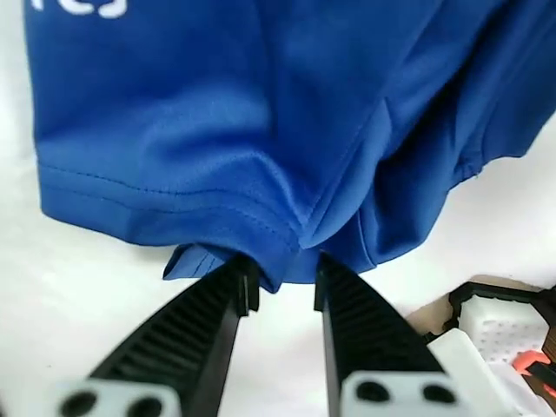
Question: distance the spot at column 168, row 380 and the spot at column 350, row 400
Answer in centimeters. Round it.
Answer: Around 4cm.

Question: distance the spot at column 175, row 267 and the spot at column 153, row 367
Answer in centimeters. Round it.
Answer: Around 10cm.

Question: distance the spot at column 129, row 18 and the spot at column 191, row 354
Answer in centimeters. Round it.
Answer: Around 10cm.

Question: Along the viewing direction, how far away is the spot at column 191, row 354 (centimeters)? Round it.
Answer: About 9cm from the camera.

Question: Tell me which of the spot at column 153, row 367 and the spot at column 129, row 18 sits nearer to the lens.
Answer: The spot at column 153, row 367 is closest.

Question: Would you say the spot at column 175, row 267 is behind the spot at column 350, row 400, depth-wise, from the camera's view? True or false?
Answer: True

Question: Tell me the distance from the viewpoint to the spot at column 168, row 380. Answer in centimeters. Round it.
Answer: Looks like 8cm.

